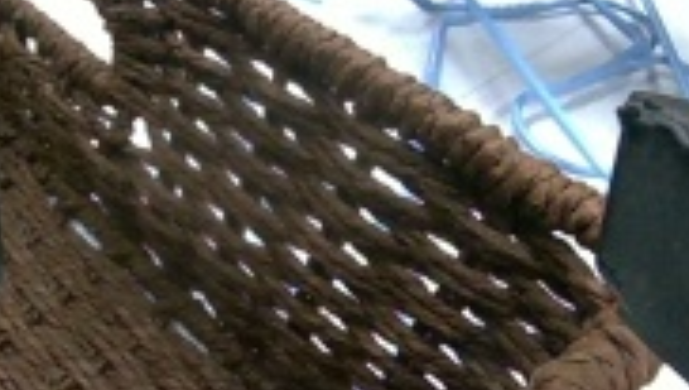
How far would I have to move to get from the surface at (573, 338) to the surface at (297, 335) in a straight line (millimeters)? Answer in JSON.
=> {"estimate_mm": 81}
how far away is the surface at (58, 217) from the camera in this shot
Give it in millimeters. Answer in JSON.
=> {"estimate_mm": 264}
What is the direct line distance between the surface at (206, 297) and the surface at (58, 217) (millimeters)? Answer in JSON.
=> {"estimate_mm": 67}
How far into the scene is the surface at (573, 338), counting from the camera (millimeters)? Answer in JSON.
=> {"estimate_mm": 142}
